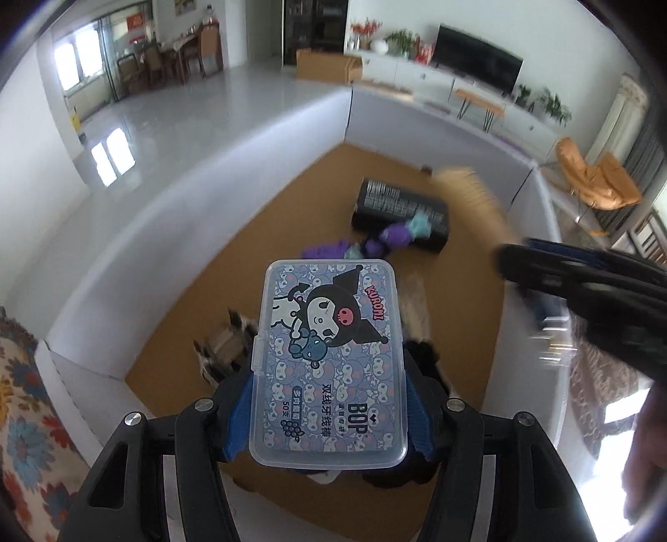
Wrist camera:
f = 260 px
Answer this for the image: pixel (510, 402) closer to the camera than pixel (497, 197)?
Answer:
Yep.
Answer this for the image: pixel (430, 284) closer to the camera than pixel (115, 253)?
Answer:
Nope.
Answer this for the image: pixel (245, 401) closer to the camera than pixel (174, 356)?
Answer:
Yep.
How far does pixel (258, 289) lie from the point of view of this shot? Roughly is fine.
Answer:
24 centimetres.
